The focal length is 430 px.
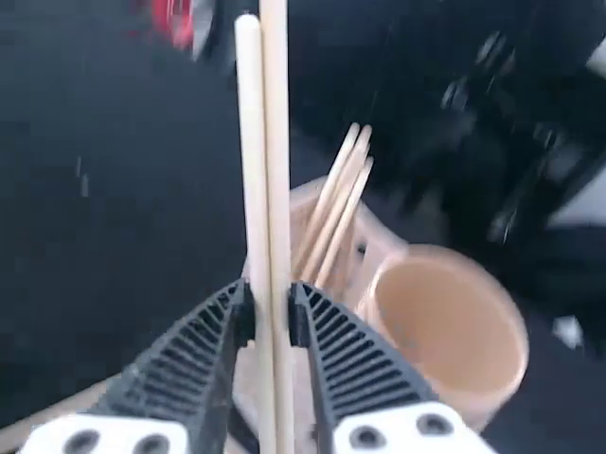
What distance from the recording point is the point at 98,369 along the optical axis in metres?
0.30

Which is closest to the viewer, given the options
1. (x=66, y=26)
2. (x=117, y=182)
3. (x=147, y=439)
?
(x=147, y=439)

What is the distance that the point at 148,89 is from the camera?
498 mm

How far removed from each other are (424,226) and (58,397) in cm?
37.2

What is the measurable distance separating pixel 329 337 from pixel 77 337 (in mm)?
275

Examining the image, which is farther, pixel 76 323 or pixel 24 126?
pixel 24 126

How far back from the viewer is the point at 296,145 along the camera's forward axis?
0.50m

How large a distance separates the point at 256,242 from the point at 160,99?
0.43 metres

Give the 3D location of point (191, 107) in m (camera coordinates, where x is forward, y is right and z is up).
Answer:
(0.497, -0.122, 0.131)

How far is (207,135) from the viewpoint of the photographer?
1.558 feet

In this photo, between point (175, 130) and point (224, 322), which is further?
point (175, 130)

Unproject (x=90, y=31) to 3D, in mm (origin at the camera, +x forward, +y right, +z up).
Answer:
(538, -258, 236)

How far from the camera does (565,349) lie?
0.42 meters

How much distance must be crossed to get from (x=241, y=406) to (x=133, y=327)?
101 mm

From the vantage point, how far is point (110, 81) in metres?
0.49

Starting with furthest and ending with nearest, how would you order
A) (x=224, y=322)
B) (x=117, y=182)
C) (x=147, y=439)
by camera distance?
(x=117, y=182) → (x=224, y=322) → (x=147, y=439)

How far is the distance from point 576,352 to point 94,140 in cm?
51.9

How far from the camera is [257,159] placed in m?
0.11

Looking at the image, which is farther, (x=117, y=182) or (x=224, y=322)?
(x=117, y=182)

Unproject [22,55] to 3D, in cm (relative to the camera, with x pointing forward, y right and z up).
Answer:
(48.1, -30.8, 18.6)

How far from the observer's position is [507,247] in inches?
36.74

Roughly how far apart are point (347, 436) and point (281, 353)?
58 mm

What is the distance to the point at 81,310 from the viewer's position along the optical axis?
325 millimetres
